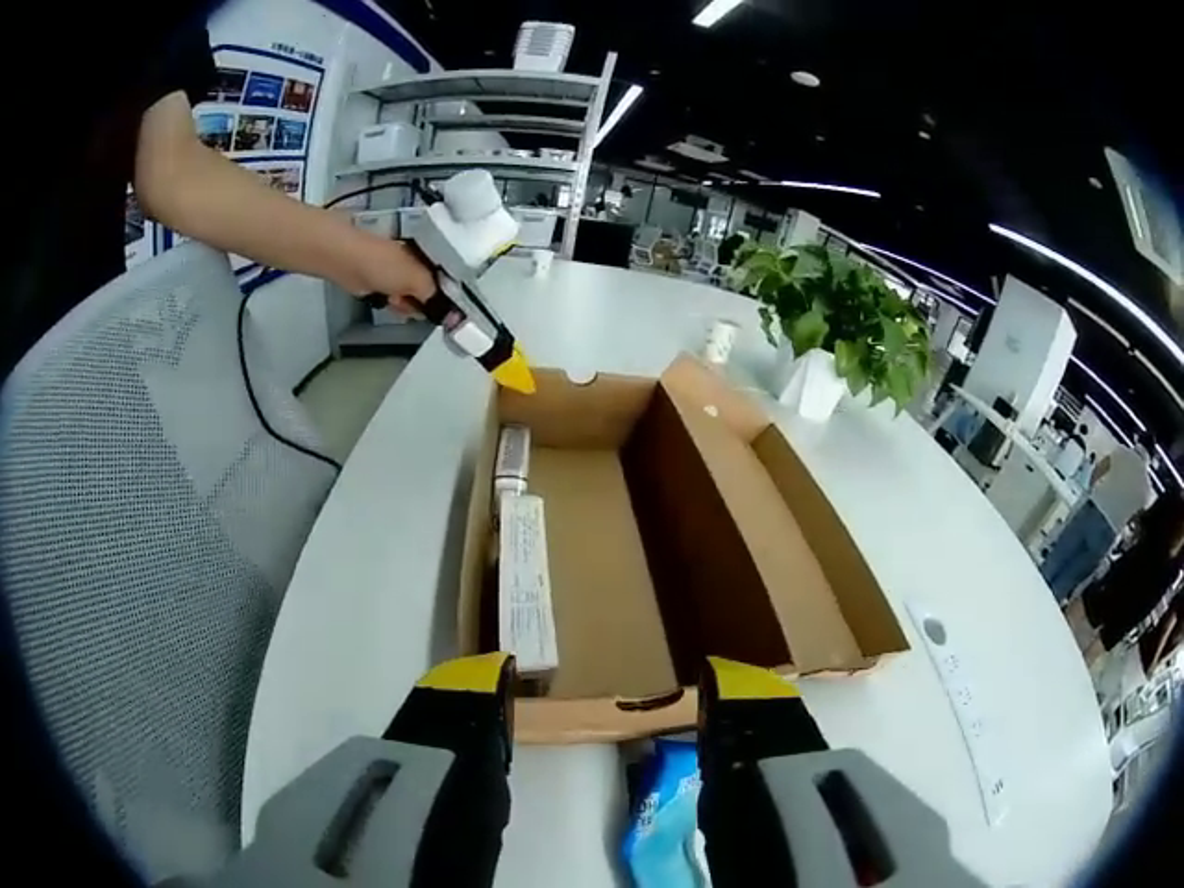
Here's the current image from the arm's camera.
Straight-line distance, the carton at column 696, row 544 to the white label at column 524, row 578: 12.3 cm.
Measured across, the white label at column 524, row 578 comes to 2.5 cm.
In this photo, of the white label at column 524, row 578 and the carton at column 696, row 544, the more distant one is the carton.
